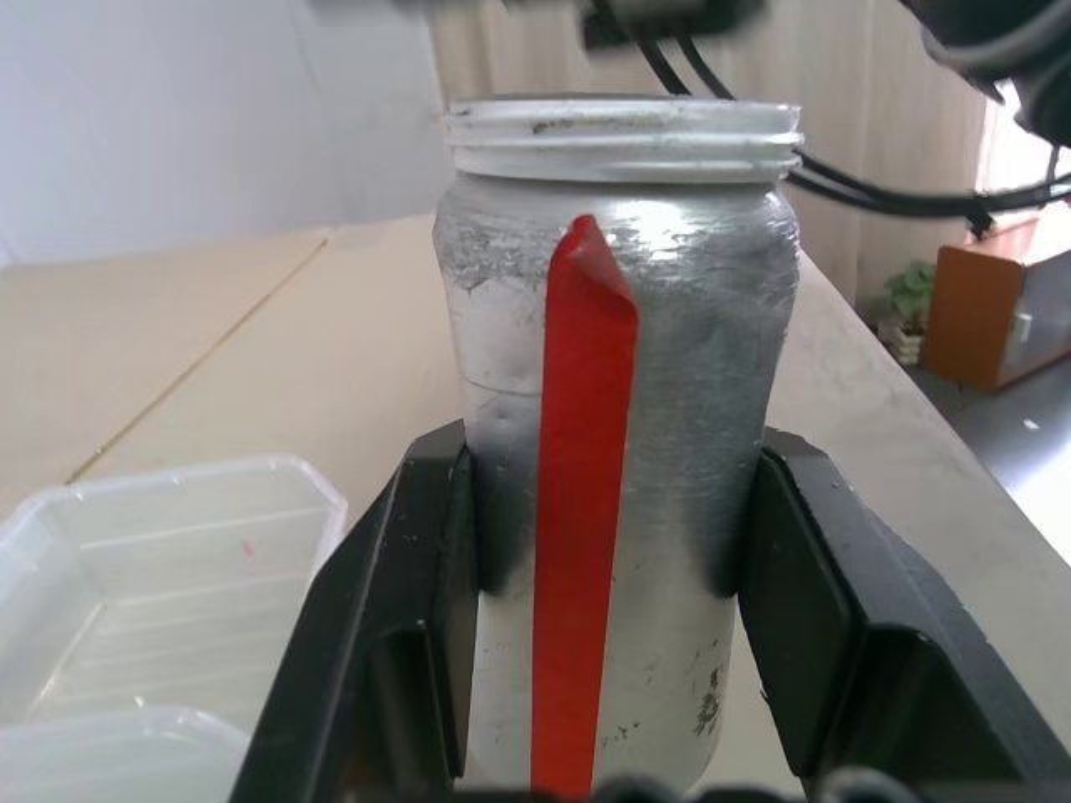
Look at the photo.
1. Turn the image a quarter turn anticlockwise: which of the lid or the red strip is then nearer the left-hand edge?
the lid
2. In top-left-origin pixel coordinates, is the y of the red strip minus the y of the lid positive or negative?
positive
